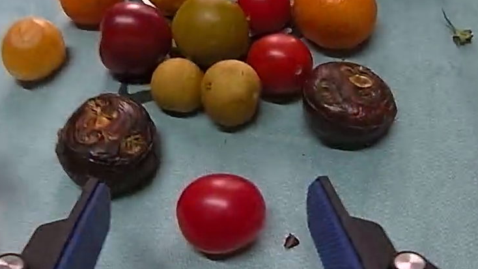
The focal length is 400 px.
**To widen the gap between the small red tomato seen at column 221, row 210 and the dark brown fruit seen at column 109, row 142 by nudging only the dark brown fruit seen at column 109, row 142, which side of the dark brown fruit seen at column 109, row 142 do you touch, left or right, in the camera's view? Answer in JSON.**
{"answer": "right"}

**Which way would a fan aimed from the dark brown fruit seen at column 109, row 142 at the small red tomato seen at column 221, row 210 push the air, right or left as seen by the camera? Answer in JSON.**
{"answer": "right"}

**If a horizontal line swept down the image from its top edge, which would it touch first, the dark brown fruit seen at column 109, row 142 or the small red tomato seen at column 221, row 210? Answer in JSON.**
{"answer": "the dark brown fruit"}

